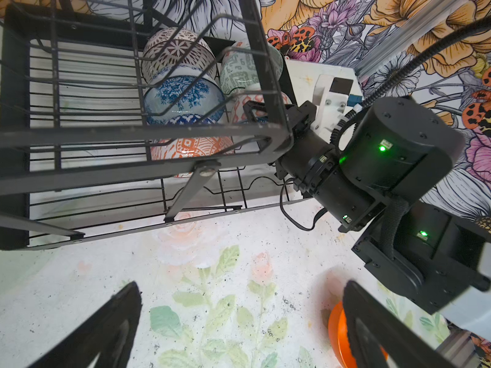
**Looking at the image, how far left or right of the fingertips is the dish rack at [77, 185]? A rough figure will do.**
left: 7 centimeters

**Estimate the distance from the camera to the blue-flowered bowl at [204, 96]. A rough figure will do.**
34 centimeters

**what in-plane offset gets the end effector aligned with the blue-flowered bowl at [204, 96] in the wrist cam view
A rough figure will do.**
left: 6 centimeters, up: 5 centimeters

